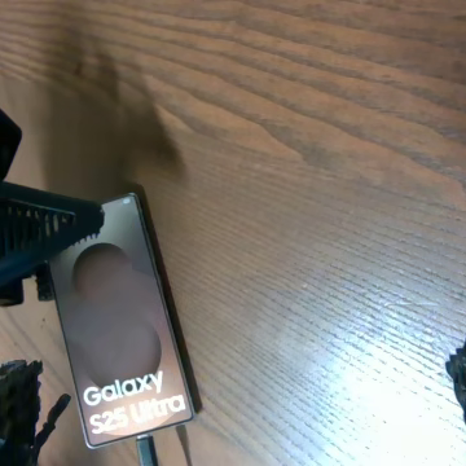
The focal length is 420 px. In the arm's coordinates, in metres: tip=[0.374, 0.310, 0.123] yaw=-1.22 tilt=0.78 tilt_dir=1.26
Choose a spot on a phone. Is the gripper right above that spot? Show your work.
Phone: pixel (113, 308)
Spot straight below the gripper: (400, 309)
Gap right in the image ~ -0.184 m
Gap up in the image ~ -0.016 m
Image right, in the arm's axes = (cos(yaw), sin(yaw)) = (cos(-1.22), sin(-1.22)) = (0.344, -0.939)
Image up, in the arm's axes = (-sin(yaw), cos(yaw)) = (0.939, 0.344)
Move = gap right * image right + gap up * image up = -0.184 * (0.344, -0.939) + (-0.016) * (0.939, 0.344) = (-0.078, 0.167) m
Goal = tip + move = (0.374, 0.310) + (-0.078, 0.167) = (0.296, 0.477) m
Distance to move = sqrt((-0.078)**2 + 0.167**2) = 0.184 m
Lined up (within 0.02 m)? 0.184 >= 0.02, so no
